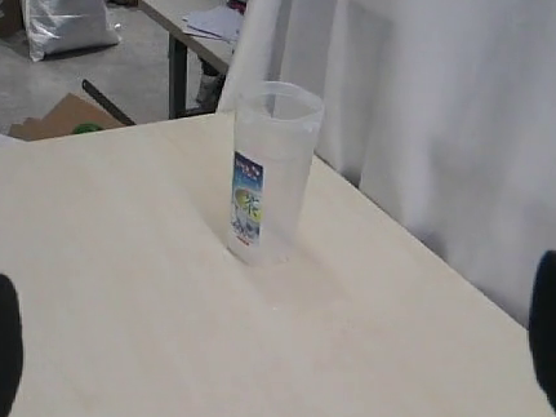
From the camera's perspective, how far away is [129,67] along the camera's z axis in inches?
121.17

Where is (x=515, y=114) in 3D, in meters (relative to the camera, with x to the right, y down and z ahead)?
(0.223, -0.089, 0.607)

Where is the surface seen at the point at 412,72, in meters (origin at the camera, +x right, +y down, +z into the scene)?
(0.144, -0.146, 0.684)

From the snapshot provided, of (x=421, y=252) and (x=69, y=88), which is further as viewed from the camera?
(x=69, y=88)

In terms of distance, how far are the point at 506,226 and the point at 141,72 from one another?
2653 millimetres

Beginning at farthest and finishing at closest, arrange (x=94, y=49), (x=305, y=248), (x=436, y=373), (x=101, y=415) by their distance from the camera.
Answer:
(x=94, y=49), (x=305, y=248), (x=436, y=373), (x=101, y=415)

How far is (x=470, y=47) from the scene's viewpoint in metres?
0.624

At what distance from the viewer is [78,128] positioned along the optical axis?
4.578ft

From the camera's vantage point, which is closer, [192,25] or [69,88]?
[192,25]

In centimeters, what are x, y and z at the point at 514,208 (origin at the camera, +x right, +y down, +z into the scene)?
(23.0, -0.1, 63.7)

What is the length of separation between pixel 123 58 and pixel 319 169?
2581 mm

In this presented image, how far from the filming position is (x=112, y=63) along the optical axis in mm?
3095

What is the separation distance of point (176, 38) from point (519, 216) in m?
0.843

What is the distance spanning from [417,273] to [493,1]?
28.2cm

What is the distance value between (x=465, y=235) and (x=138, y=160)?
1.300 ft

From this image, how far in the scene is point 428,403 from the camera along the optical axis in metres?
0.549

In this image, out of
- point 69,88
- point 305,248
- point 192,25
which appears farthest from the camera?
point 69,88

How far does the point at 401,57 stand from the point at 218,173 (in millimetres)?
263

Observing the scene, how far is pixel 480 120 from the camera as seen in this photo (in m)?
0.640

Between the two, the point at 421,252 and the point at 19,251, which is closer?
the point at 19,251

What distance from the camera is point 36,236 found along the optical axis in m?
0.642

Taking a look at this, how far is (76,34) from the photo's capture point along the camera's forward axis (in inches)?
120.61

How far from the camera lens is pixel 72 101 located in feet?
4.950
